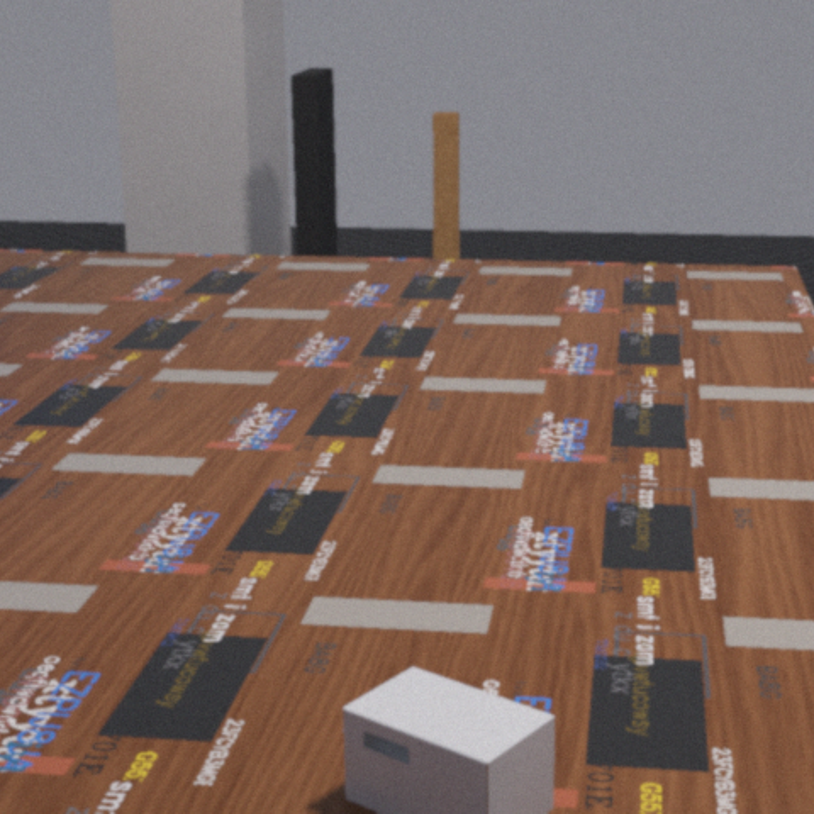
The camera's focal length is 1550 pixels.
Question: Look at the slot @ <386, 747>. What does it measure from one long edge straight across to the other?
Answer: 7 millimeters

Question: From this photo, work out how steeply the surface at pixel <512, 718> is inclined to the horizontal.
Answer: 0 degrees

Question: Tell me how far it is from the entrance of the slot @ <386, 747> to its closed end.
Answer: 7 millimeters

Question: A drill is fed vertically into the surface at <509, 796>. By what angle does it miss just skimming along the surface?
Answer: 0 degrees

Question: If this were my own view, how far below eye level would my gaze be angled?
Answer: 17 degrees

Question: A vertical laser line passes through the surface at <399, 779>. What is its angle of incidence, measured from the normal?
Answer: 90 degrees

